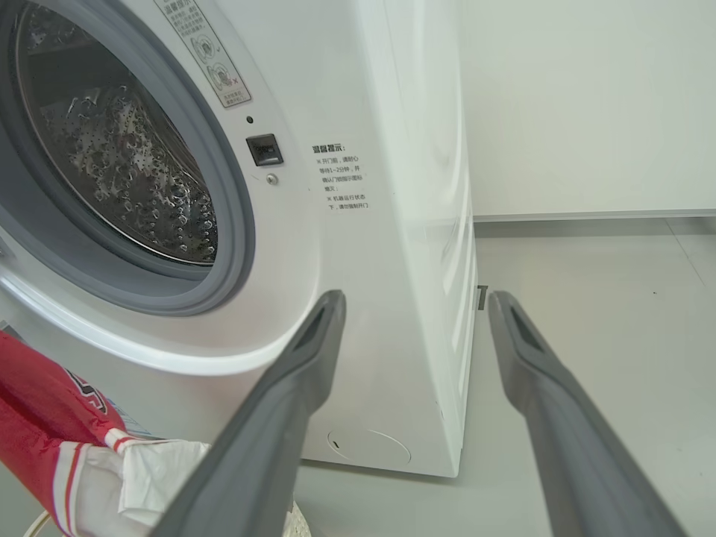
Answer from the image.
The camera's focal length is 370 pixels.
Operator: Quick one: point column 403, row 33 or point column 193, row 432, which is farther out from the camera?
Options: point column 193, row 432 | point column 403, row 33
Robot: point column 193, row 432
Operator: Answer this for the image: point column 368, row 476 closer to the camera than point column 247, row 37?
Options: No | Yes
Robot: No
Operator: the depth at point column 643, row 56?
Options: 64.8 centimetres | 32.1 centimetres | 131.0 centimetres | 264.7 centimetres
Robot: 64.8 centimetres
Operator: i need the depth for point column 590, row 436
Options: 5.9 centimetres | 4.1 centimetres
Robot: 5.9 centimetres
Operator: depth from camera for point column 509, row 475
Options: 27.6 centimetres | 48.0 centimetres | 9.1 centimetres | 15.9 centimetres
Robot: 48.0 centimetres
